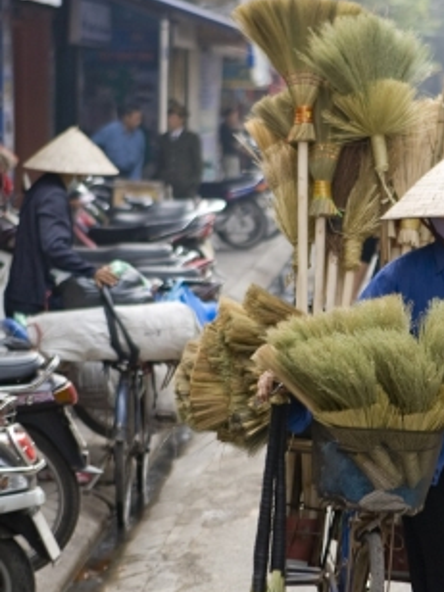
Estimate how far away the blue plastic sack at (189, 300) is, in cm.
864.1
